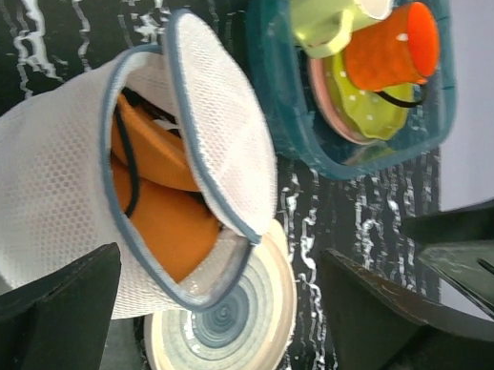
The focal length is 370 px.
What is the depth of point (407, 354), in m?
0.08
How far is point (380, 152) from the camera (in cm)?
53.0
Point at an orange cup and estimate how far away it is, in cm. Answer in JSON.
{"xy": [397, 51], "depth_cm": 42.1}
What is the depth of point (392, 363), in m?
0.09
